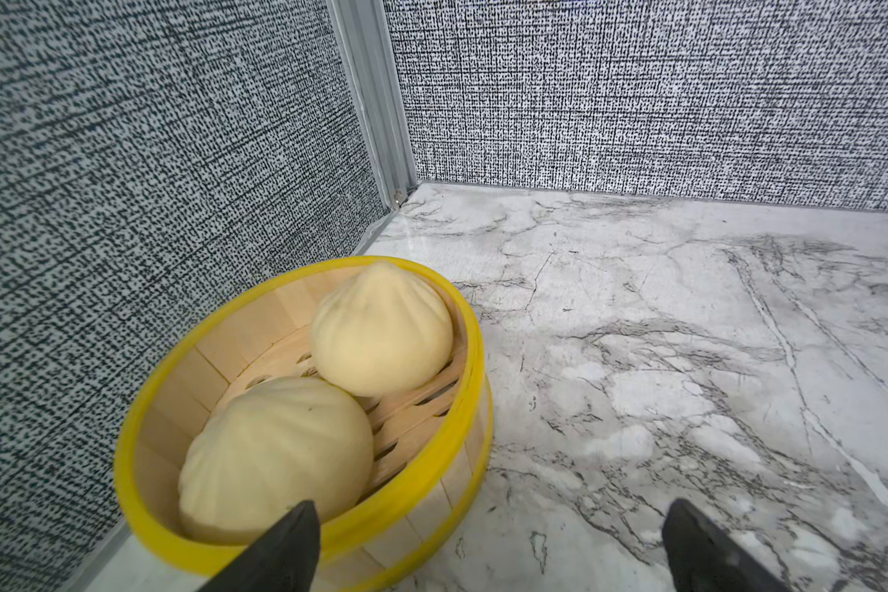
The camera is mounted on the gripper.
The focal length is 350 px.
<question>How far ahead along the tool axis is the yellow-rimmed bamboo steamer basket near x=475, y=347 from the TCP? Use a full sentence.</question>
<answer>The approach depth from the fingertips to the yellow-rimmed bamboo steamer basket near x=475, y=347 is about 2.9 inches.</answer>
